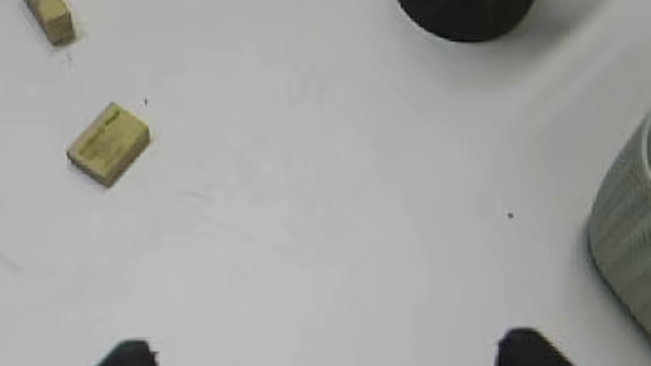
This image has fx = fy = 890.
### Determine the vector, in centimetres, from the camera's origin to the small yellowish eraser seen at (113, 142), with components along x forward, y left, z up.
(39.0, 10.0, 3.1)

